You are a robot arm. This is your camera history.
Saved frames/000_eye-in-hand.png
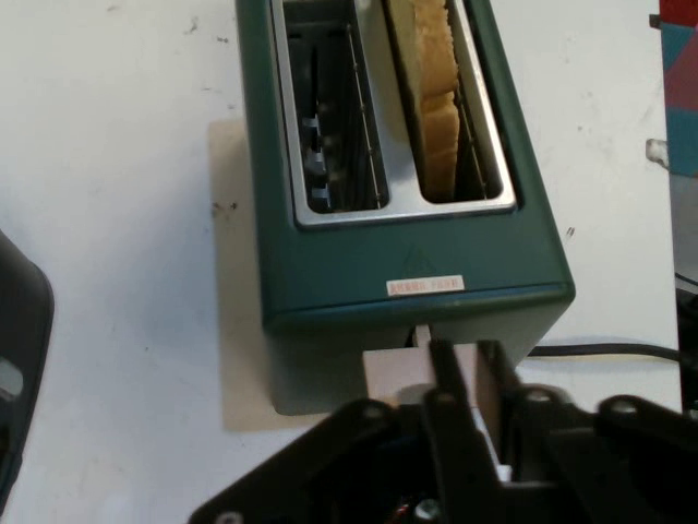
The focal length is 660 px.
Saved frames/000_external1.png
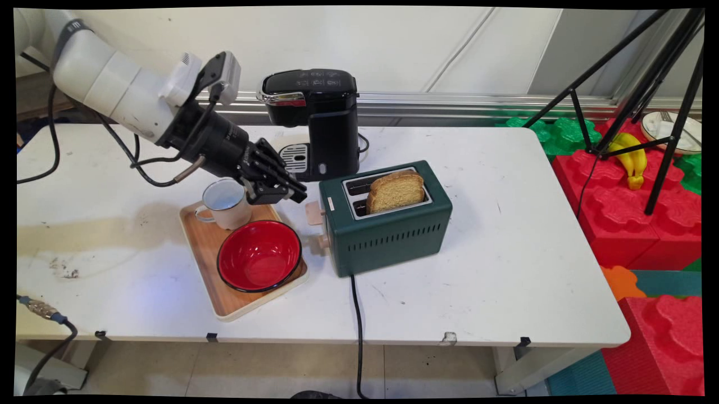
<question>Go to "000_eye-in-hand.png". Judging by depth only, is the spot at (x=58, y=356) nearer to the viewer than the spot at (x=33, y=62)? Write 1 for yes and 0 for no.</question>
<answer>1</answer>
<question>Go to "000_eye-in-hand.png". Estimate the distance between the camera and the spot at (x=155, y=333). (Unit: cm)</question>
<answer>Depth: 40.6 centimeters.</answer>
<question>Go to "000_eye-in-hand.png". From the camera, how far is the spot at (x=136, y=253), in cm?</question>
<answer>42.8 centimeters.</answer>
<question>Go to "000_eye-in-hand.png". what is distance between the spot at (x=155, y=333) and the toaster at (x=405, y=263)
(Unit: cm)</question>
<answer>Around 21.0 centimeters, point to point.</answer>
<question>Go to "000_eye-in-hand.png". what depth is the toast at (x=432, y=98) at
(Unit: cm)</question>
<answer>About 26.1 centimeters.</answer>
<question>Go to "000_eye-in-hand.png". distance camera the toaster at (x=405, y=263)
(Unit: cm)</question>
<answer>I'd estimate 25.5 centimeters.</answer>
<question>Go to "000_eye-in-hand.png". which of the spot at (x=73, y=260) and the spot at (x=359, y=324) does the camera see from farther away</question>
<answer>It would be the spot at (x=73, y=260).</answer>
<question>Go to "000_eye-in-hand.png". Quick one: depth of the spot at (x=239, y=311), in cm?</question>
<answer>I'd estimate 41.4 centimeters.</answer>
